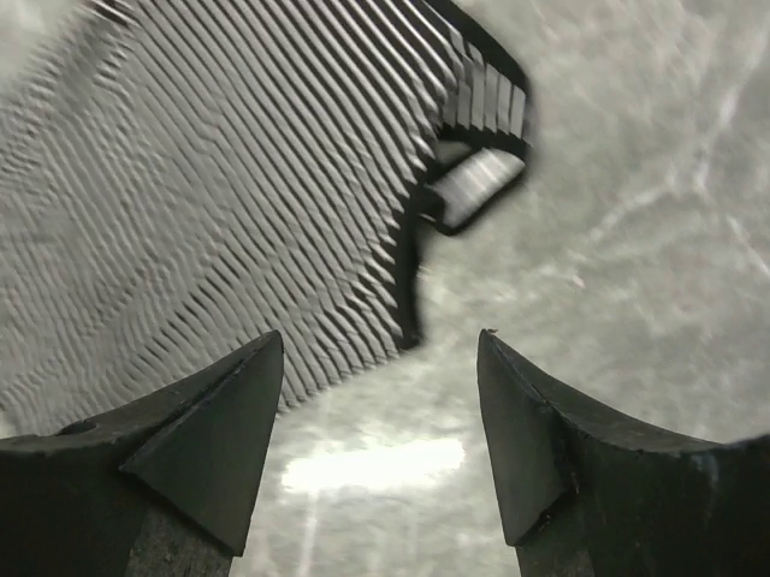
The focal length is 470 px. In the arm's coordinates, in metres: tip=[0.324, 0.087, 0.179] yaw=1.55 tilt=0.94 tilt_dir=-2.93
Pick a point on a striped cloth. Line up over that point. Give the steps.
Striped cloth: pixel (225, 168)
Going straight down, the gripper lands at: (468, 321)
Error right in the image ≈ -0.185 m
Error up in the image ≈ 0.116 m
Image right, in the arm's axes = (cos(yaw), sin(yaw)) = (cos(1.55), sin(1.55)) = (0.021, 1.000)
Image up, in the arm's axes = (-sin(yaw), cos(yaw)) = (-1.000, 0.021)
Move = error right × image right + error up × image up = -0.185 × (0.021, 1.000) + 0.116 × (-1.000, 0.021) = (-0.120, -0.183) m
Goal = tip + move = (0.324, 0.087) + (-0.120, -0.183) = (0.204, -0.096) m
Length of the move = √((-0.120)² + (-0.183)²) = 0.219 m
Lined up to begin with (within 0.02 m)? 0.219 ≥ 0.02, so no
